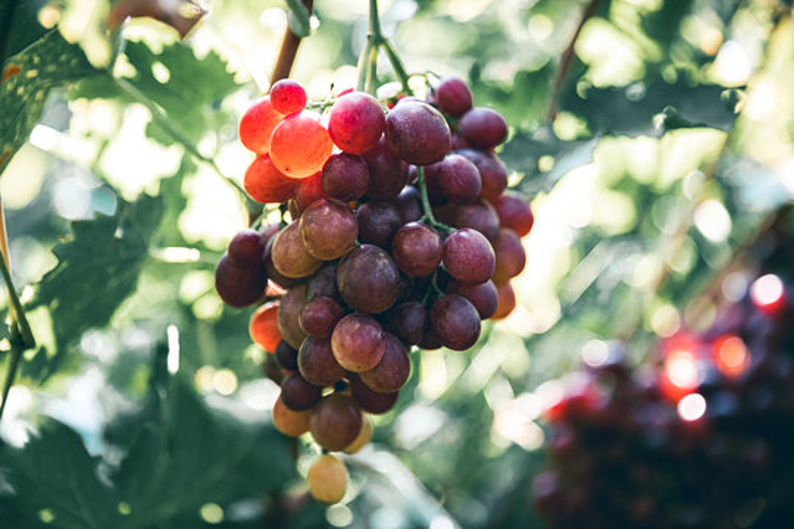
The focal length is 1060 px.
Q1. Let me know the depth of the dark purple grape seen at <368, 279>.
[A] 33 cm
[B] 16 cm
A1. [A] 33 cm

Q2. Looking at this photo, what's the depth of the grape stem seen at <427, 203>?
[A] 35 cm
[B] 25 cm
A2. [A] 35 cm

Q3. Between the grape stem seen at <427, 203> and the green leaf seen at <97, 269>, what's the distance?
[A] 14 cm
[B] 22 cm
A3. [A] 14 cm

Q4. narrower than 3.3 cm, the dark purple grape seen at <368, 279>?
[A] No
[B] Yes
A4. [B] Yes

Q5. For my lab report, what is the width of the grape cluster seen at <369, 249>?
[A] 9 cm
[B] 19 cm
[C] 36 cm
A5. [A] 9 cm

